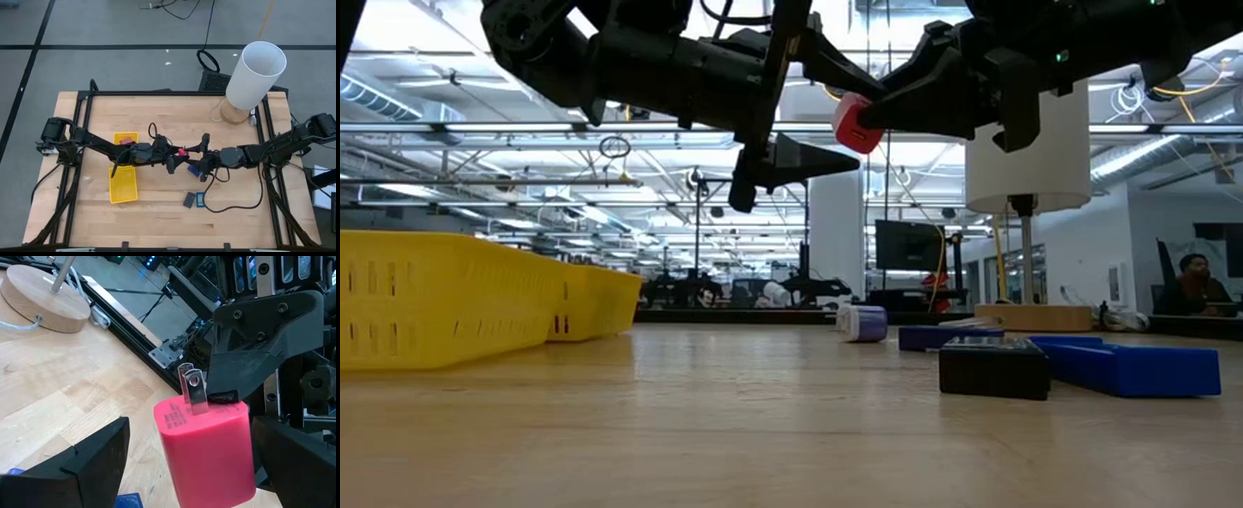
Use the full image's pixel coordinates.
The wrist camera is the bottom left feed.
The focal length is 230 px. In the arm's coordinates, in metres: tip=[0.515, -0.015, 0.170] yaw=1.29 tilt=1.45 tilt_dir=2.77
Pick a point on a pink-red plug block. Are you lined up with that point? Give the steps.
Pink-red plug block: pixel (206, 448)
Going straight down, the gripper lands at: (190, 423)
Gap right in the image ≈ -0.003 m
Gap up in the image ≈ -0.026 m
Image right, in the arm's axes = (cos(yaw), sin(yaw)) = (cos(1.29), sin(1.29)) = (0.277, 0.961)
Image up, in the arm's axes = (-sin(yaw), cos(yaw)) = (-0.961, 0.277)
Move = gap right · image right + gap up · image up = -0.003 · (0.277, 0.961) + (-0.026) · (-0.961, 0.277) = (0.024, -0.010) m
Goal = tip + move = (0.515, -0.015) + (0.024, -0.010) = (0.539, -0.025) m
Distance to move = √(0.024² + (-0.010)²) = 0.026 m
Lined up (within 0.02 m)? 0.026 ≥ 0.02, so no
